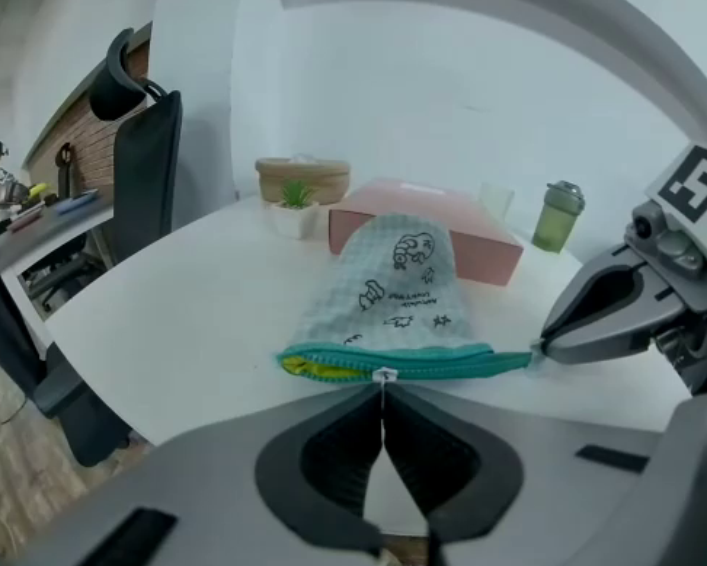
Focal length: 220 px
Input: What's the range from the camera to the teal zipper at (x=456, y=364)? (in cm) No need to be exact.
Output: Maybe 12 centimeters.
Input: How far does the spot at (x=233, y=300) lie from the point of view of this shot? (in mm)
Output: Roughly 199 millimeters from the viewpoint.
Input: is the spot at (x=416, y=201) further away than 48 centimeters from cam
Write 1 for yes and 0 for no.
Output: 0
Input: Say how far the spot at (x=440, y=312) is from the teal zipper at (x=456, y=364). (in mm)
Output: Estimated: 53 millimeters.
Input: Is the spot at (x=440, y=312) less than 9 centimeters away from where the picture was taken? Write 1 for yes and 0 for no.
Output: 0
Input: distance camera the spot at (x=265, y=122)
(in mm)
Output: I'd say 555 millimeters.
